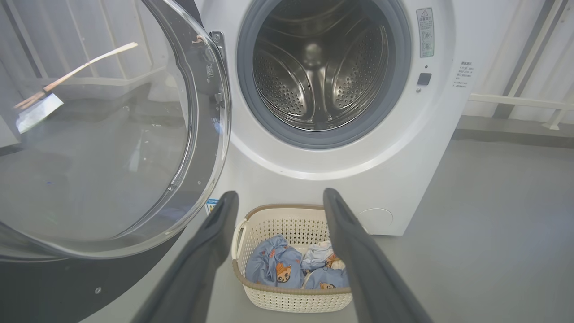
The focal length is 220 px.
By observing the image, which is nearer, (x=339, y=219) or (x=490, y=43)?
(x=339, y=219)

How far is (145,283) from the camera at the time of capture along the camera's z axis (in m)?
0.522

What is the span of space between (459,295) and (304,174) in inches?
18.67

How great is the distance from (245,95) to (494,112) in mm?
1709

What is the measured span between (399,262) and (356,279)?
2.095 ft

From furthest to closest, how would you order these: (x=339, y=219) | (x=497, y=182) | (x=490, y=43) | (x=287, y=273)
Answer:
(x=497, y=182) > (x=287, y=273) > (x=490, y=43) > (x=339, y=219)

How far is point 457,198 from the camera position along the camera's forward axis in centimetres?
81.8

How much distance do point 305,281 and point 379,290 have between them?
19.11 inches

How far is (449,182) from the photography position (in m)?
0.901

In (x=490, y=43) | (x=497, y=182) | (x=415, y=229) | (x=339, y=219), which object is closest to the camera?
(x=339, y=219)

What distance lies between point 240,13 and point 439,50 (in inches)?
14.08

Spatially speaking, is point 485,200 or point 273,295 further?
point 485,200

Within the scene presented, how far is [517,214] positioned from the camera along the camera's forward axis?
74.5 centimetres

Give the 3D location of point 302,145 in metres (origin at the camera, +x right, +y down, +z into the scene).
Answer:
(0.042, -0.025, 0.517)

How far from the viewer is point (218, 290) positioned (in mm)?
521

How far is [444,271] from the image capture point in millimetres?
568

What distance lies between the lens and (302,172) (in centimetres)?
55.2

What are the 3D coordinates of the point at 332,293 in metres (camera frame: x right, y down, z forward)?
(0.084, 0.245, 0.393)

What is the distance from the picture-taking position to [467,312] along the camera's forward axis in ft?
1.575

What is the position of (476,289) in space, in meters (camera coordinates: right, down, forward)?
(0.477, 0.330, 0.526)

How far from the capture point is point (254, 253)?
54.2 centimetres

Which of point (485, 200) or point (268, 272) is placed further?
point (485, 200)

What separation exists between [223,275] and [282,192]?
0.823 ft
